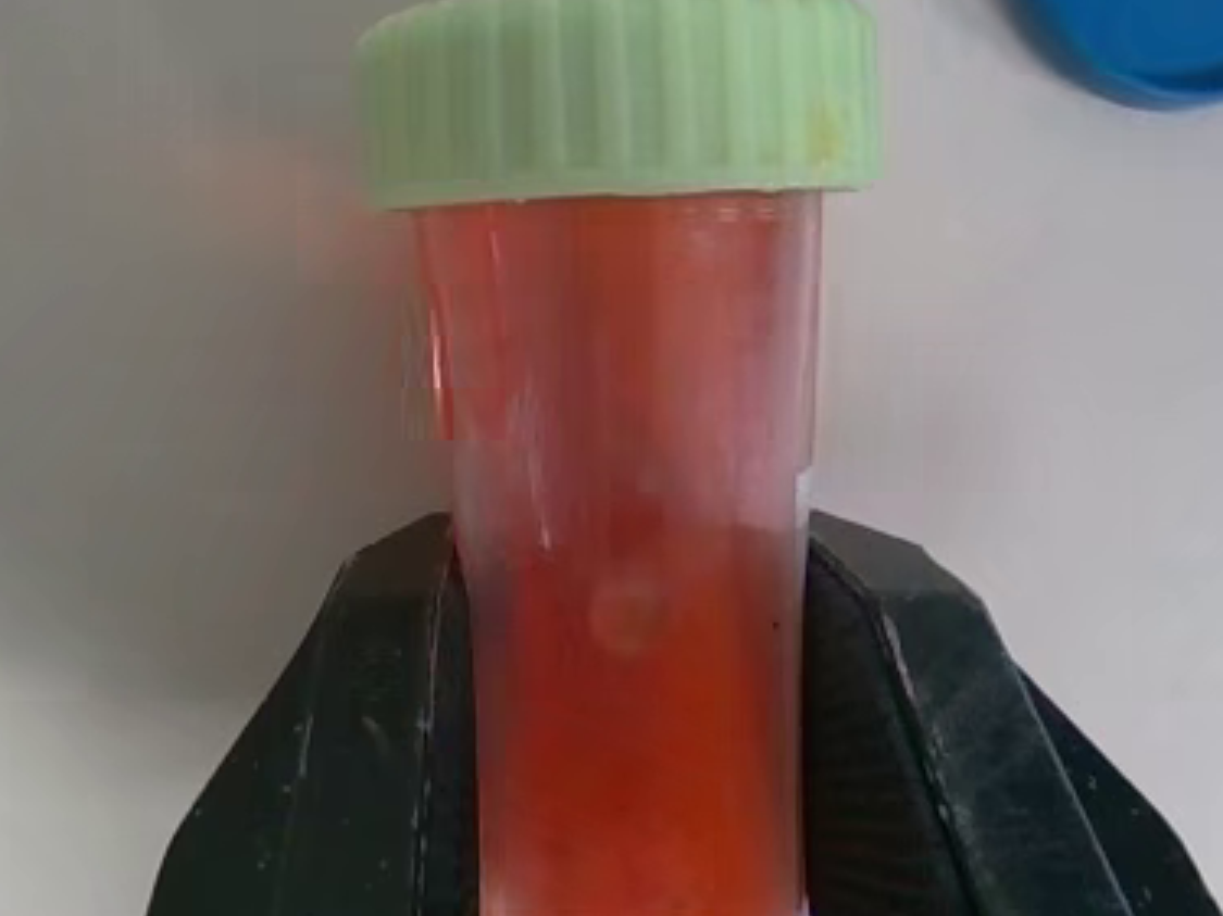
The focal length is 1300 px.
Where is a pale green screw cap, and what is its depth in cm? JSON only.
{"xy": [604, 83], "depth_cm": 7.3}
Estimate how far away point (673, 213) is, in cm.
7.7
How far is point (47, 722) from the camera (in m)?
0.108
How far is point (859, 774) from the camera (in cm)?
7.6
